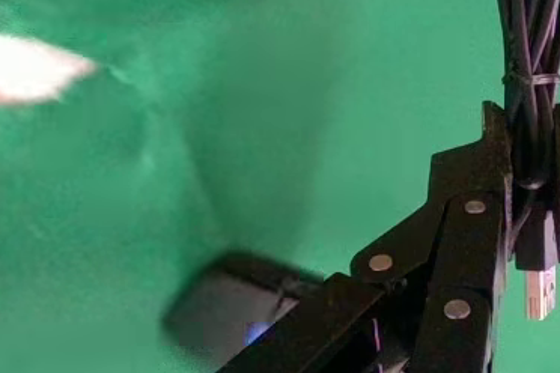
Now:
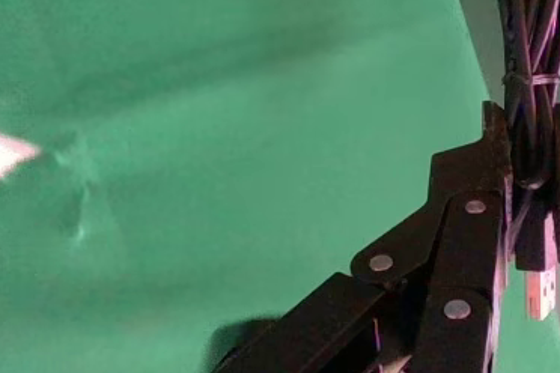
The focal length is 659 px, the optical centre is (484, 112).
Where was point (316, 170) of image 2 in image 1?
[403, 92]
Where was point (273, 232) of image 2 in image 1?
[357, 162]
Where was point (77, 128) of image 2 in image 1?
[136, 39]
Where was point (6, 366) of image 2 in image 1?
[74, 309]
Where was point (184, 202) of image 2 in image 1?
[259, 126]
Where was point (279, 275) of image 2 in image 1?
[365, 211]
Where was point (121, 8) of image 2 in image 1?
out of view
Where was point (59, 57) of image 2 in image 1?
out of view
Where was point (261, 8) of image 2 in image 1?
out of view
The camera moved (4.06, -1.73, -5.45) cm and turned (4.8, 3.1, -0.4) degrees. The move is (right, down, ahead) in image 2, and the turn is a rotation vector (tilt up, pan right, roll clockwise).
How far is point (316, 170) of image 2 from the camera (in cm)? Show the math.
In image 1: (403, 92)
Lens distortion: small
Without the rotation = (403, 92) rotated by (-4.8, -3.1, 0.4) degrees = (366, 147)
Shift in x = 366 − 316 = 50 px
Pixels from centre = 366 − 484 = -118 px
Depth = (focal length × move right − pixels from centre × move ahead) / shift = (659 × 4.06 − (-118) × (-5.45)) / 50 = (2675.54 − 643.1) / 50 = 2032.44 / 50 = 40.6 cm
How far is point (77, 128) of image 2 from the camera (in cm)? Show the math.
In image 1: (136, 39)
Lens distortion: small
Without the rotation = (136, 39) rotated by (-4.8, -3.1, 0.4) degrees = (92, 91)
Shift in y = 91 − 128 = -37 px
Pixels from centre = 91 − 112 = -21 px
Depth = (focal length × move down − pixels from centre × move ahead) / shift = (659 × (-1.73) − (-21) × (-5.45)) / (-37) = (-1140.07 − 114.45) / (-37) = -1254.52 / (-37) = 33.9 cm
